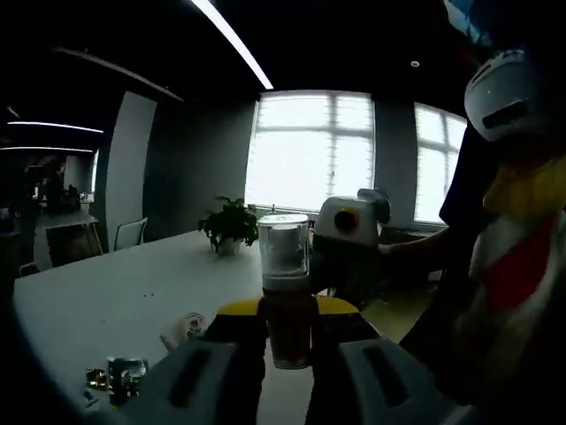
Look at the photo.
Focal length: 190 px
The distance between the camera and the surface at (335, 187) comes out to two hundred forty-four centimetres.
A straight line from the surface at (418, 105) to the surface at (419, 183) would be one hundred twenty-three centimetres long.
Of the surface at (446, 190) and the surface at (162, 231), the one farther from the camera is the surface at (162, 231).
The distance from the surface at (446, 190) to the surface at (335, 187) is one hundred seventy-six centimetres.
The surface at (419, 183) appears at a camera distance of two hundred ten centimetres.
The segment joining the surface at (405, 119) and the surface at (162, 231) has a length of four hundred fifty centimetres.
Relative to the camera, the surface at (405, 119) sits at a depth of two hundred five centimetres.
